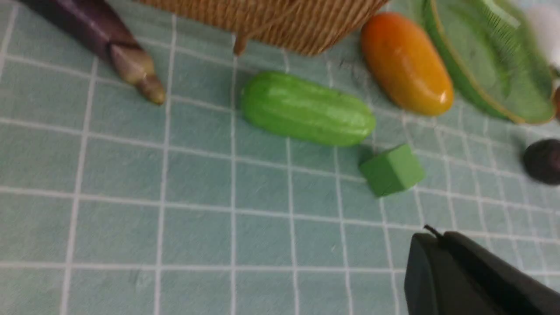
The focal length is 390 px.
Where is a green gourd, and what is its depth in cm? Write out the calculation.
Position in the image: (302, 110)
Endpoints: (298, 138), (316, 84)
Apparent size = sqrt((316 - 298)**2 + (138 - 84)**2) = 57 px
Physical size ~ 4.5 cm
Depth = focal length * physical size / apparent size = 390 * 4.5 / 57 = 30.8 cm
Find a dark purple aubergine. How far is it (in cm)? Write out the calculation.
Position in the image: (84, 18)
Endpoints: (92, 51), (118, 16)
Apparent size = sqrt((118 - 92)**2 + (51 - 16)**2) = 44 px
Physical size ~ 2.9 cm
Depth = focal length * physical size / apparent size = 390 * 2.9 / 44 = 25.7 cm
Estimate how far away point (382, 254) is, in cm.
35.9
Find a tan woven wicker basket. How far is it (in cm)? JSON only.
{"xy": [253, 19], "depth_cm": 31.5}
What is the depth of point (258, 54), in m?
0.363
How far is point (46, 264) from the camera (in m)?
0.216
